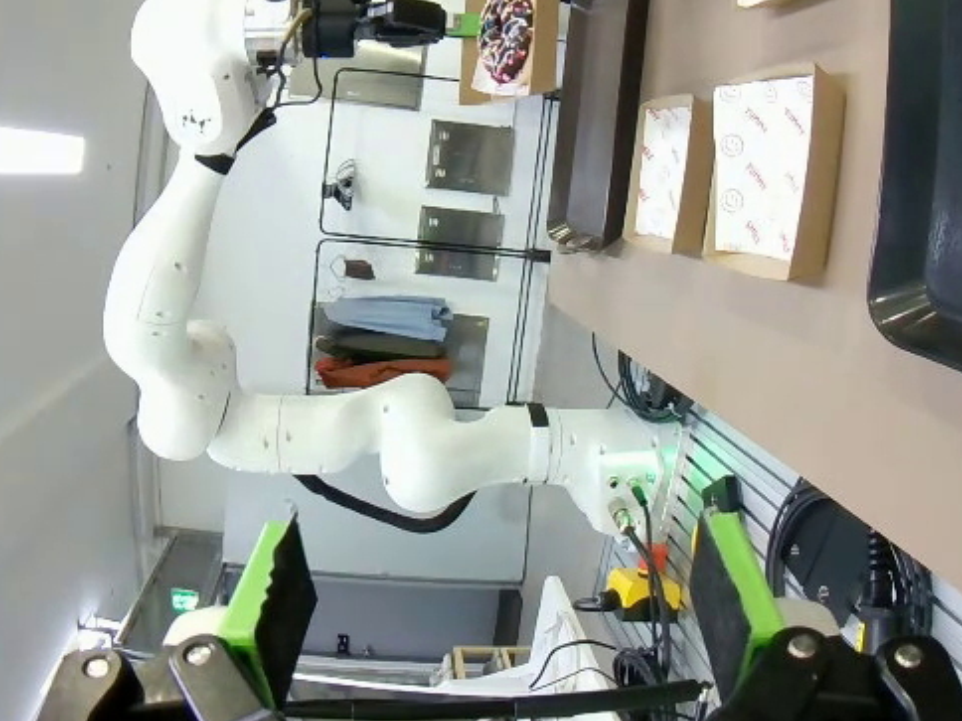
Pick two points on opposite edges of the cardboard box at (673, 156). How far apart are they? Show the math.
True span ≈ 14.8 cm
Endpoints: (661, 250), (681, 97)
Apparent span = √((681 - 661)² + (250 - 97)²) = 154 px
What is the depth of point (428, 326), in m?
4.275
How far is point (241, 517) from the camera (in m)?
4.129
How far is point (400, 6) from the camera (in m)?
0.649
